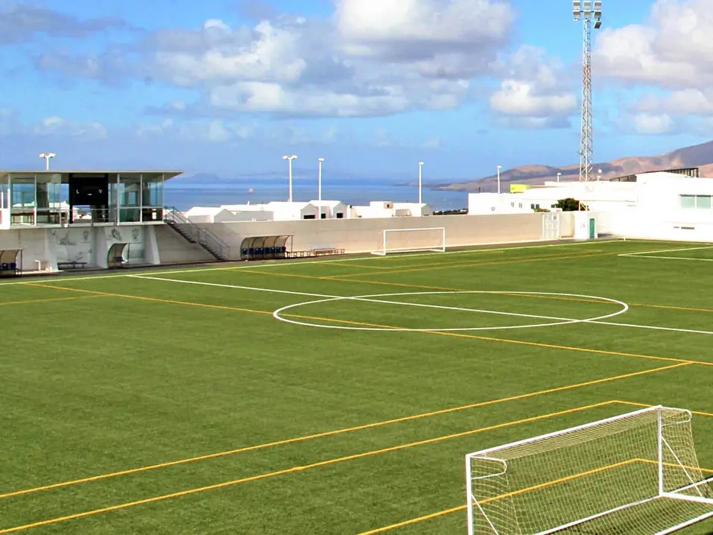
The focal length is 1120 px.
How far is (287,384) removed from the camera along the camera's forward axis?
27337 mm

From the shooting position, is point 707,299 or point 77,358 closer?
point 77,358

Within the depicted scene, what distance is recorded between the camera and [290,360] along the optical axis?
30905 millimetres

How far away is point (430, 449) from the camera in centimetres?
2083

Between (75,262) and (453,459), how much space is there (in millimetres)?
45596

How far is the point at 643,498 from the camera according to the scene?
1765 centimetres

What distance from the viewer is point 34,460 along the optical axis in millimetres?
20292

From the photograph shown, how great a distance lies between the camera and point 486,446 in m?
21.0

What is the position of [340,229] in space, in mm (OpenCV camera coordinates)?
(-1031, -2535, 74244)

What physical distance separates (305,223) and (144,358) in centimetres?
4134

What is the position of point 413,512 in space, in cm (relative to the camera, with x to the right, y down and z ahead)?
(86, 369, 1690)

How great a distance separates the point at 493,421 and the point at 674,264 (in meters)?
42.5

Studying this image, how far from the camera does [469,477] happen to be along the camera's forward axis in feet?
48.7

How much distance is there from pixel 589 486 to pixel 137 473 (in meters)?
7.64

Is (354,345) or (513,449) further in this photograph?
(354,345)

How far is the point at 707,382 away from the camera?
27.0m

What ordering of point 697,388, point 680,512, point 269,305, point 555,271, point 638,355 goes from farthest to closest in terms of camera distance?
point 555,271
point 269,305
point 638,355
point 697,388
point 680,512

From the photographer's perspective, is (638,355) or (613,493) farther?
(638,355)

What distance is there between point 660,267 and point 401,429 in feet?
136

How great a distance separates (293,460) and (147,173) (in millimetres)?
47212

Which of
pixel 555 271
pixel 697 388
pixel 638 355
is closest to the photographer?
pixel 697 388

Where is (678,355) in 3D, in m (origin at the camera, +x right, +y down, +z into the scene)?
(9.00, 2.45, 31.15)

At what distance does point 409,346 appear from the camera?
33126 millimetres
